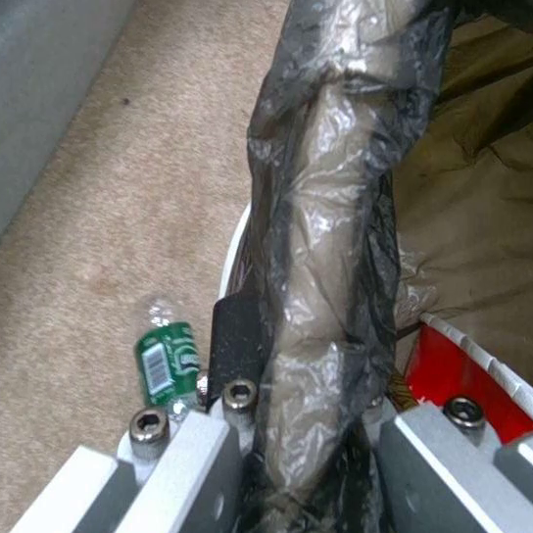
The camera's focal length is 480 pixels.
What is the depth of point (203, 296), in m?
0.529
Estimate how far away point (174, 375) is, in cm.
42.3
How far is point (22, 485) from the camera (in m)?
0.411
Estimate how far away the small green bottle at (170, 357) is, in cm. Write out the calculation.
Actual size: about 5.4 cm
Edges: (137, 364), (197, 352)
Apparent size = sqrt((197 - 137)^2 + (364 - 352)^2) = 61 px
Distance from the camera = focal length * actual size / apparent size = 480 * 5.4 / 61 = 42.5 cm
